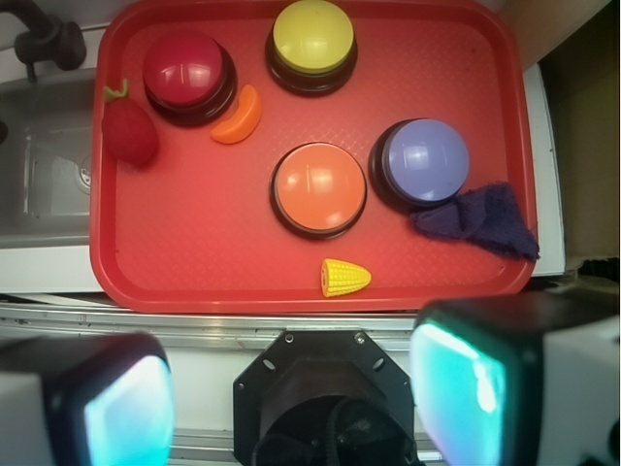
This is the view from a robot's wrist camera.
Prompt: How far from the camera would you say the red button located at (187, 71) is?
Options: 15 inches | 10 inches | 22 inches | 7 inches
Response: 10 inches

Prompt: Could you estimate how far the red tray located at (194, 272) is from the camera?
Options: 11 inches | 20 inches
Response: 11 inches

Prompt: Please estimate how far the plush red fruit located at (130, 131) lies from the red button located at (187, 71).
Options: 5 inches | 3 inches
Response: 3 inches

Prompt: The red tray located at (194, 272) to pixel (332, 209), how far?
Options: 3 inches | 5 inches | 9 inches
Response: 5 inches

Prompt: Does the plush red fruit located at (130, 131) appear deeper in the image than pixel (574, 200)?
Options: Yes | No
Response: No

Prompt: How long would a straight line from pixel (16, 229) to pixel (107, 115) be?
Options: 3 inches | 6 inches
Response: 6 inches

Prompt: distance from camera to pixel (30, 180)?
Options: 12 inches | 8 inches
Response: 12 inches

